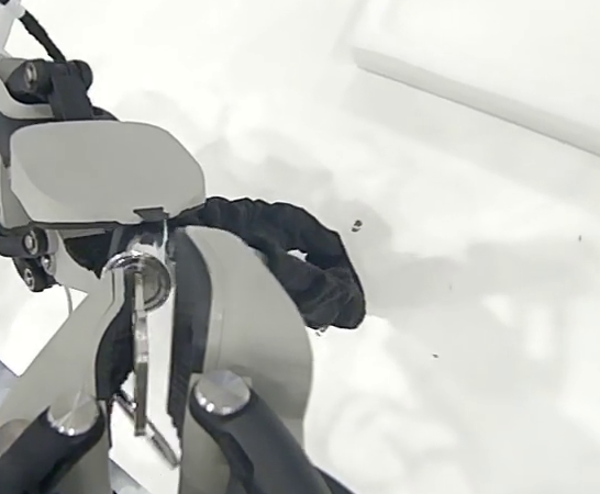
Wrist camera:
hey which is further back, the surface at x=111, y=324 or the surface at x=329, y=468
Use a full sentence.
From the camera's viewpoint, the farther of the surface at x=111, y=324 and the surface at x=329, y=468 is the surface at x=329, y=468.
Let me know the depth of the surface at x=503, y=287. Report lengths in centimeters. Roughly is fine. Use a full sentence.
From the lens, the surface at x=503, y=287 is about 39 centimetres away.
Where along the depth axis is the surface at x=421, y=449, counting from the camera? Report lengths in centimeters. Roughly is fine. Use a full sentence.
From where the picture was taken, the surface at x=421, y=449 is about 39 centimetres away.
Which one's further back, the surface at x=136, y=213 or the surface at x=468, y=269? Use a full sentence.
In terms of distance to the camera, between the surface at x=136, y=213 and the surface at x=468, y=269 the larger belongs to the surface at x=468, y=269.
